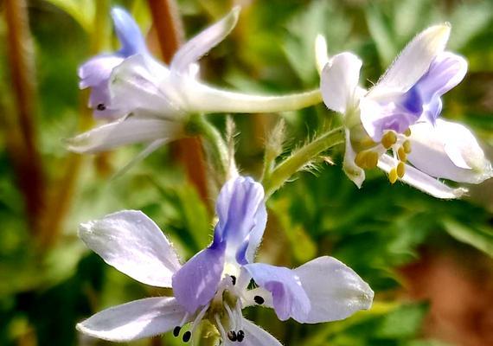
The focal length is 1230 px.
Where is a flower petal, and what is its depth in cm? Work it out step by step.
Pixel: (124, 134)
Endpoints: (67, 144), (182, 125)
Apparent size = √((182 - 67)² + (144 - 125)²) = 117 px
Physical size ≈ 1.2 cm
Depth = focal length · physical size / apparent size = 1230 · 1.2 / 117 = 12.6 cm
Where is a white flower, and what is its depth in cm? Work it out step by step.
Pixel: (404, 116)
Endpoints: (319, 36), (464, 192)
Apparent size = √((464 - 319)² + (192 - 36)²) = 213 px
Physical size ≈ 2.0 cm
Depth = focal length · physical size / apparent size = 1230 · 2.0 / 213 = 11.5 cm
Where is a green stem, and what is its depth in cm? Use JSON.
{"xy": [301, 159], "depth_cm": 11.9}
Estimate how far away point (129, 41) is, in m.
0.128
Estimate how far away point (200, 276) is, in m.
0.108
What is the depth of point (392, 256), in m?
0.151
